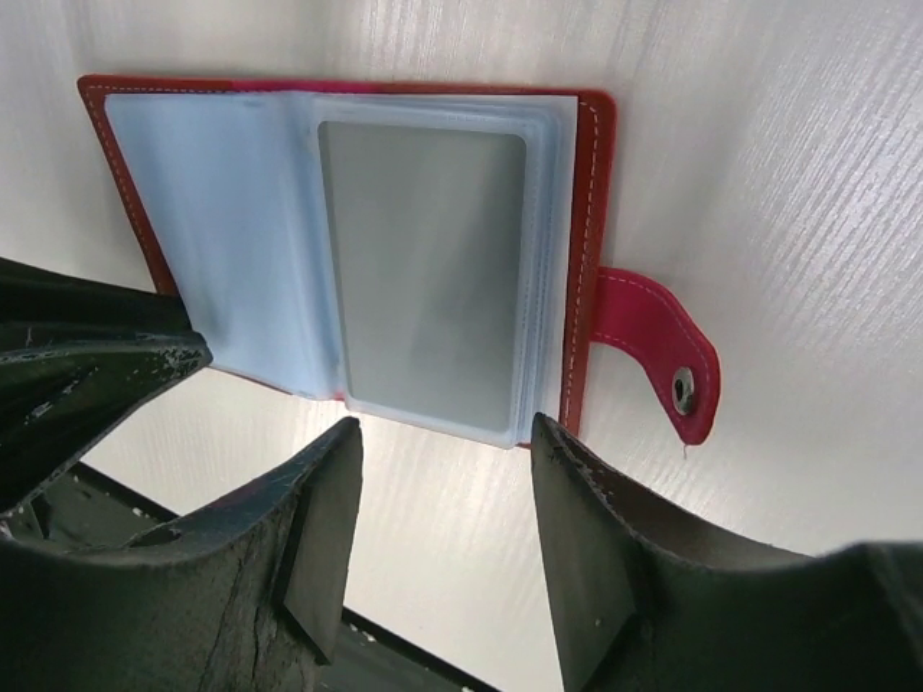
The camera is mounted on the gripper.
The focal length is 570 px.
Prompt: Numbering the items starting from the image's right edge, which gets number 1, the snap strap seen at (658, 355) or the silvery grey credit card seen at (420, 267)?
Response: The snap strap

Prompt: As seen from the camera, a string stretched from the gripper to the snap strap seen at (658, 355) would run in which direction, left or right?
Response: Right

